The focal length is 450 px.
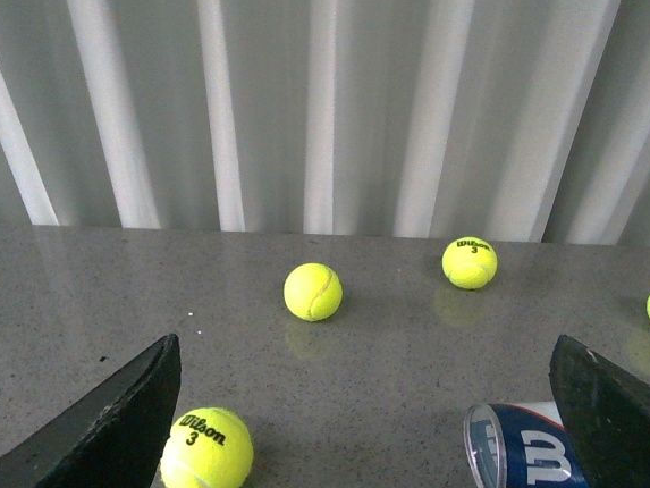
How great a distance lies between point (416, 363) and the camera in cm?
47.6

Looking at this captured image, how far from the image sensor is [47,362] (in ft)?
1.46

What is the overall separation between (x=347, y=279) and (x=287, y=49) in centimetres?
31.0

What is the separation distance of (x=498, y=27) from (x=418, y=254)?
31.8cm

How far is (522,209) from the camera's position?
2.302 feet

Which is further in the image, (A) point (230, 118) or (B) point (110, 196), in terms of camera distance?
(B) point (110, 196)

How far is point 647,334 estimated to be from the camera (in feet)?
1.78

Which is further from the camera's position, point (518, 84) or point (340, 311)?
point (518, 84)

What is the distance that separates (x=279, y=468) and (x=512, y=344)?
0.30 metres

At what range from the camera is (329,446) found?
15.04 inches

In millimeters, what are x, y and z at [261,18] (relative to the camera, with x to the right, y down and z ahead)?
(-79, -279, 568)

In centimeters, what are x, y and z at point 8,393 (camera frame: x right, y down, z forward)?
(-29.4, 13.8, 40.9)

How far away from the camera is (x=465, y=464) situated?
37.2cm

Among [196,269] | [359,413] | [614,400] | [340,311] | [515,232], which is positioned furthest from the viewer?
[515,232]

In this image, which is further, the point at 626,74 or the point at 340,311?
the point at 626,74

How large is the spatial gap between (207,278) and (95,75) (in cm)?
30.0

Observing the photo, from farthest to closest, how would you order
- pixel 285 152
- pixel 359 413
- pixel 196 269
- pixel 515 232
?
pixel 515 232, pixel 285 152, pixel 196 269, pixel 359 413

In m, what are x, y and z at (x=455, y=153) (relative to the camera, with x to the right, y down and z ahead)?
(0.187, -0.129, 0.654)

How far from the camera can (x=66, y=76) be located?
1.994ft

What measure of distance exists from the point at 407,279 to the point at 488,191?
0.684 feet

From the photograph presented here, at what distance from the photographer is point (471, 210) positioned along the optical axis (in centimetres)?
72.0

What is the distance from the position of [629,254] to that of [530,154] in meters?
0.25

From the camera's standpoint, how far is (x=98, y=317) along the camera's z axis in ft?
1.68
